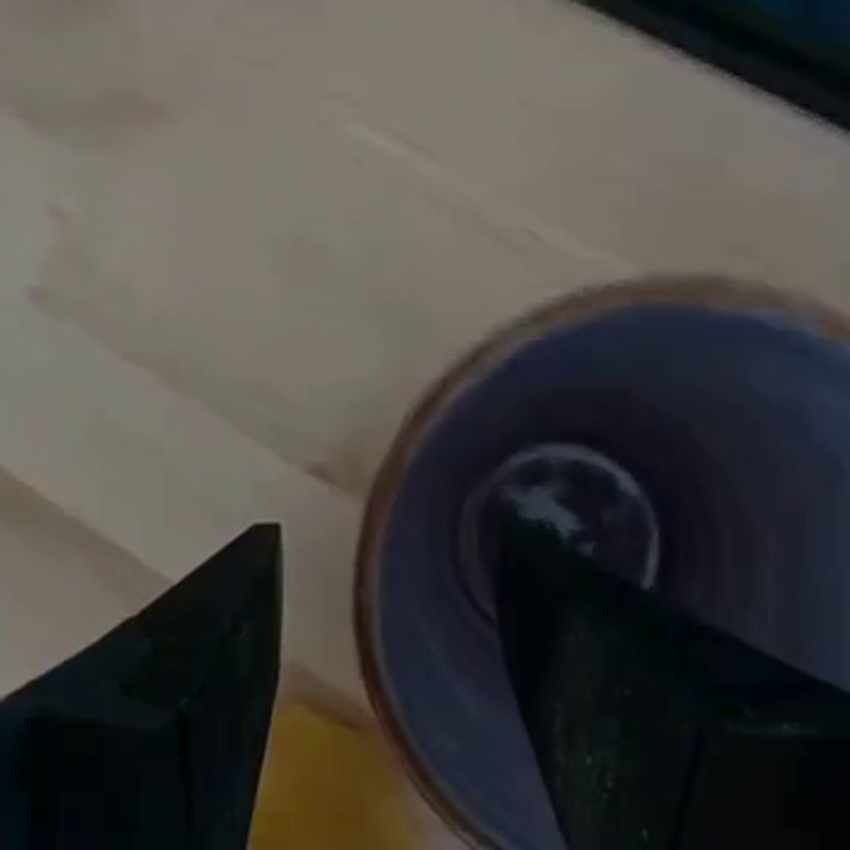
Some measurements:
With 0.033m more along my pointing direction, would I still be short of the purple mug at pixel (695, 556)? no
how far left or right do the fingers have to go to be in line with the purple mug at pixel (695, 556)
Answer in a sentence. Centering the tool tip on the purple mug at pixel (695, 556) calls for a sideways translation of 5.2cm to the right.
